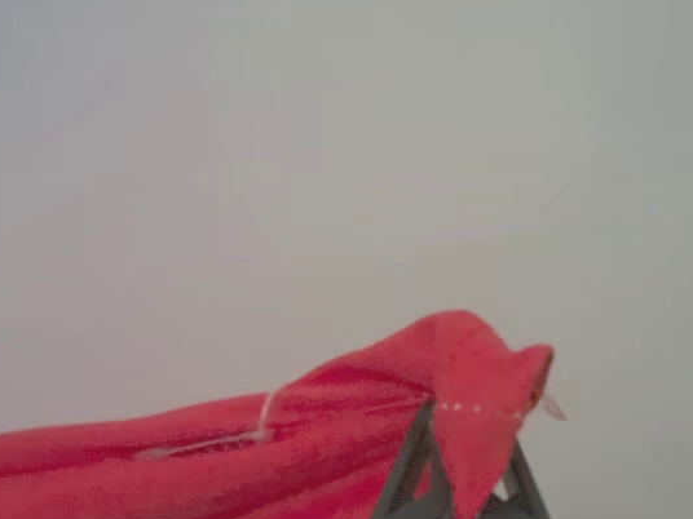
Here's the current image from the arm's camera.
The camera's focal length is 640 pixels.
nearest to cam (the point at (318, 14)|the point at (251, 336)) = The point at (318, 14).
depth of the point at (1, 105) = 11.7 inches.
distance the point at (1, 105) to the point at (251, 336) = 5.5 inches.
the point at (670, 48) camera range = 10.6 inches.
